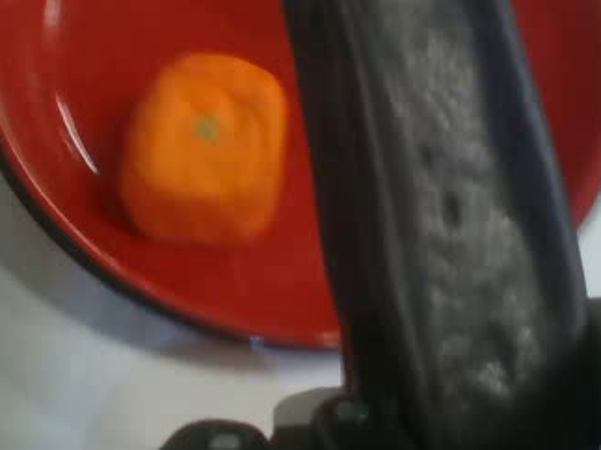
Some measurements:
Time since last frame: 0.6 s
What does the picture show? A blurry close-up shows an orange fruit-like item on a red plate with a dark rim, on a white surface, with a large dark object in front.
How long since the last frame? 0.6 s
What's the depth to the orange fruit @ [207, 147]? 36.0 cm.
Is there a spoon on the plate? No, there is no spoon visible on the plate.
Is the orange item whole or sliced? It looks whole.
